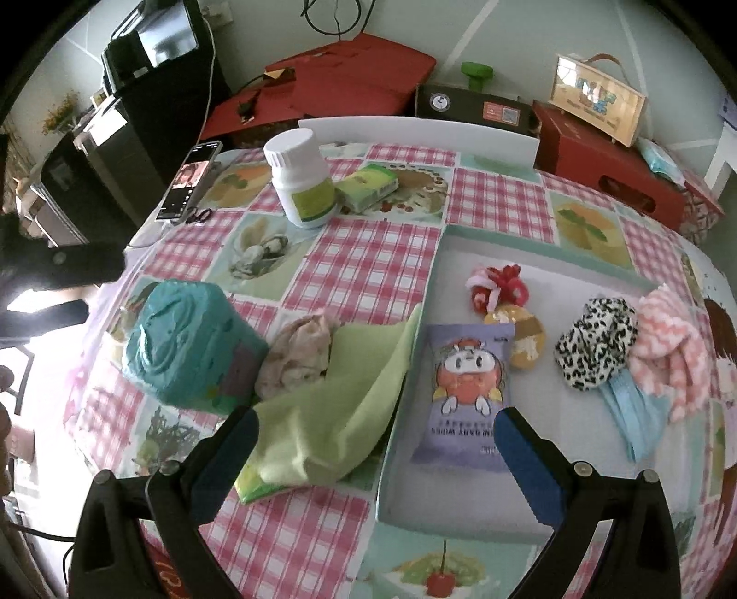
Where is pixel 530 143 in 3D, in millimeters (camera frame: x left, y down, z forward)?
(-234, -272, 311)

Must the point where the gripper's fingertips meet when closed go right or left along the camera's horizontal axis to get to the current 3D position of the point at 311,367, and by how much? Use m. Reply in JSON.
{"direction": "left", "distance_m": 0.043}

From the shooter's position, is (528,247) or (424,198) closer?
(528,247)

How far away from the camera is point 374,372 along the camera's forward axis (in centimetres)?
20.2

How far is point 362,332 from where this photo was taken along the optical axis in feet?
0.719

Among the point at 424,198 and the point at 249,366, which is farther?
the point at 424,198

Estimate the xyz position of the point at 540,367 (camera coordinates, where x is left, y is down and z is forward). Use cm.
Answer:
(-12.6, 3.1, 18.6)

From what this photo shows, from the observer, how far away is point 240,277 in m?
0.266

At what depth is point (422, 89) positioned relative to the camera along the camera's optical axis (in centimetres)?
30.5

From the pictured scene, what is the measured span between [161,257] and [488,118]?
508 millimetres

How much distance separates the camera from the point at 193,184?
0.340m

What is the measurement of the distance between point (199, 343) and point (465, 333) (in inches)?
6.66

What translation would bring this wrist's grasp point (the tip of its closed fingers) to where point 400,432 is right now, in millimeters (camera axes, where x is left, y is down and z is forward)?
(-16, 33, 46)

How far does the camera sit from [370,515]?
0.512 feet

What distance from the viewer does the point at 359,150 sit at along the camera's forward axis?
13.88 inches

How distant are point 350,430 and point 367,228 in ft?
0.667

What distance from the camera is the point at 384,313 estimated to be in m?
0.226

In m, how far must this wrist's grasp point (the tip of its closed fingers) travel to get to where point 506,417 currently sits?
0.061

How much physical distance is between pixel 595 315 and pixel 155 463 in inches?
15.30

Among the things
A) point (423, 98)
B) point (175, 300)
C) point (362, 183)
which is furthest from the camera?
point (423, 98)

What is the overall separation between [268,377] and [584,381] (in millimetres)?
228

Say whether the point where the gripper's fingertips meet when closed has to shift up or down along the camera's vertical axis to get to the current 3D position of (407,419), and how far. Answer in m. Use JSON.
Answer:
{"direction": "down", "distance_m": 0.027}

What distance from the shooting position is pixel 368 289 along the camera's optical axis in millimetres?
239

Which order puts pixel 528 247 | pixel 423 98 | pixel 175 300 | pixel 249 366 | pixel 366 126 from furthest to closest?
pixel 366 126 → pixel 423 98 → pixel 528 247 → pixel 249 366 → pixel 175 300

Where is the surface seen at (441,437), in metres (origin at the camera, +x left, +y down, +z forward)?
(-0.040, 0.066, 0.156)

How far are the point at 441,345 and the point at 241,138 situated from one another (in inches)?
29.12

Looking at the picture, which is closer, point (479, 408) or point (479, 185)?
point (479, 408)
